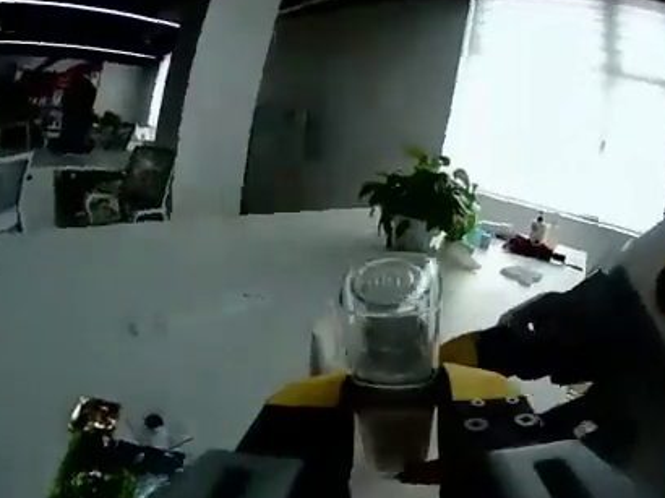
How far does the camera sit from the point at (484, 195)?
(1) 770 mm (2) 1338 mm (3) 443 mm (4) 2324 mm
(4) 2324 mm

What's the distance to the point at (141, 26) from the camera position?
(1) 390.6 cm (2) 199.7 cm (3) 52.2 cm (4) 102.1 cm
(1) 390.6 cm

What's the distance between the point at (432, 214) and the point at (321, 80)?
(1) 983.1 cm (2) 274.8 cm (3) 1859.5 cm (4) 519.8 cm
(2) 274.8 cm

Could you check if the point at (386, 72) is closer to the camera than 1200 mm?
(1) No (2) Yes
(1) No

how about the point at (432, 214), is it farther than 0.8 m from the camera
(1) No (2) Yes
(2) Yes

